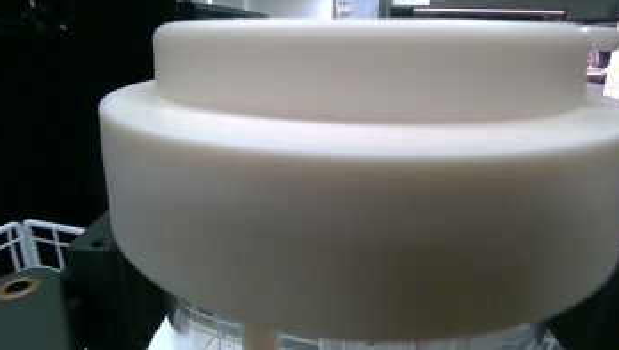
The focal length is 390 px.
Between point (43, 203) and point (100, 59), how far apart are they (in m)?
0.493

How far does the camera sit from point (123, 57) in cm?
120.2

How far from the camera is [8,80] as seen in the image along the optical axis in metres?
1.083

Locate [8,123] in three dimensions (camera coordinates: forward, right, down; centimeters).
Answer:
(109.6, -86.5, -14.8)

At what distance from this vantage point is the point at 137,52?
3.920ft

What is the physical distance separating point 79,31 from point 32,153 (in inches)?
15.75

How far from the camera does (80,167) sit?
1.254 m

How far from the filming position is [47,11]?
3.605 ft

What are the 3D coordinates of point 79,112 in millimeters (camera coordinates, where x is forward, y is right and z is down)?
(1203, -724, -196)

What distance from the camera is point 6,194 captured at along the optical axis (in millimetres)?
1117

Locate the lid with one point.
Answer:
[369, 175]

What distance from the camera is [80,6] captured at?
111.8 centimetres

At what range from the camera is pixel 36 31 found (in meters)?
1.076
